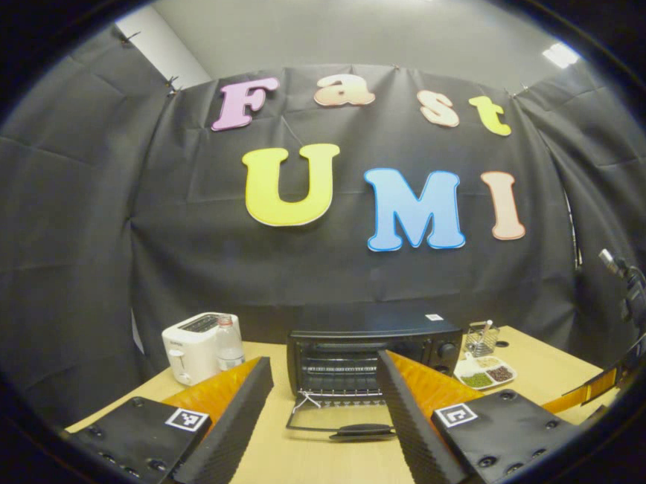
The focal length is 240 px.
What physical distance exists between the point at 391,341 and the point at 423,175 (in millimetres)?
688

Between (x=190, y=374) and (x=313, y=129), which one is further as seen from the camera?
(x=313, y=129)

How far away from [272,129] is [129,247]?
0.776m

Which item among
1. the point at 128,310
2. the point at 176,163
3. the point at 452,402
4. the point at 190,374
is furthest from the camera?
the point at 176,163

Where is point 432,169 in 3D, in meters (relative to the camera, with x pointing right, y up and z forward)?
(0.422, 0.322, 0.810)

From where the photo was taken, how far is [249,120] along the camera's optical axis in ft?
2.828

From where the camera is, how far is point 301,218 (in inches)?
30.71

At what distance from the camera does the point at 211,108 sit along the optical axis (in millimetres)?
871

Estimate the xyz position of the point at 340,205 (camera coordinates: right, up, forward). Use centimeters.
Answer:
(6.0, 14.2, 80.3)

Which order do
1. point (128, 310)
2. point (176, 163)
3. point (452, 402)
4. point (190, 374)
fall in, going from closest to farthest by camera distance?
point (452, 402), point (190, 374), point (128, 310), point (176, 163)

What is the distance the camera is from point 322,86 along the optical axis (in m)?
0.859

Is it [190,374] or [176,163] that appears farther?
[176,163]

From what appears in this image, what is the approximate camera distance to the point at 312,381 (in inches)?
18.07

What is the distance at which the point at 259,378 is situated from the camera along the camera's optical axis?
10.9 cm

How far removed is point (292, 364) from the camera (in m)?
0.429

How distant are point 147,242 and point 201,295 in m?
0.340

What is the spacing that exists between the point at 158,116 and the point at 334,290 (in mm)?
1274

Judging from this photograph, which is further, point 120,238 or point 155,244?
point 155,244

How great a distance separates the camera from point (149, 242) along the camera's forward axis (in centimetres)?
77.3

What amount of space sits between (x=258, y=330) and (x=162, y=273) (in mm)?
458

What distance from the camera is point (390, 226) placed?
2.597ft

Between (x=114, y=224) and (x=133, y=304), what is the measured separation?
0.385m

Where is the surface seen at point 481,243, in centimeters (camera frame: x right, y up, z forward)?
(60.4, 0.1, 76.7)
